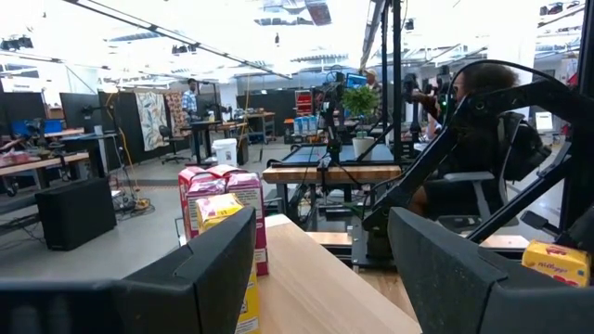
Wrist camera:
Relative to where the hand is now, is the yellow box seen at (217,207) left or right? Answer in a sentence.

It's left for the yellow box seen at (217,207).

how far r the fingers from the pink cereal box seen at (244,185)
Use centimetres. Answer in a sentence.

The fingertips are 26.0 cm from the pink cereal box seen at (244,185).

how far ahead of the gripper tips is the yellow box seen at (217,207) along its axis
Use centimetres. Tell me briefly.

About 14.8 cm, forward only.

